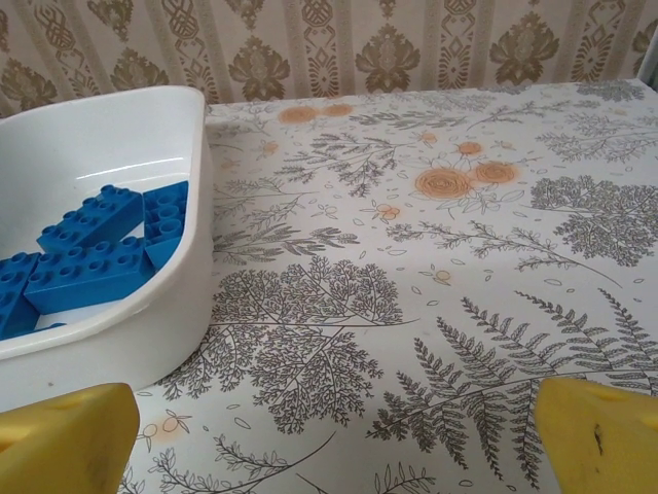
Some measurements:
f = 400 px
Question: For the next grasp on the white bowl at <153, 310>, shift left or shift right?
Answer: Left.

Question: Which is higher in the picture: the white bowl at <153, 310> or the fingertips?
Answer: The white bowl at <153, 310>.

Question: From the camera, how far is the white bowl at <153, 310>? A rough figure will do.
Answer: Approx. 16 centimetres.

